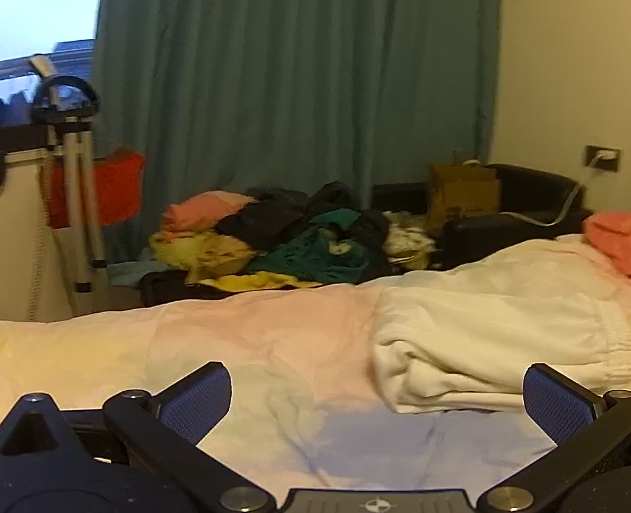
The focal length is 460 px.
nearer item, the teal curtain near 301,47 vs the pastel bedspread near 69,356 = the pastel bedspread
distance camera to pixel 232,316 = 742 mm
measured depth of the folded white garment near 496,345 = 535 mm
distance from pixel 624,233 to the teal curtain near 301,47 = 1424 mm
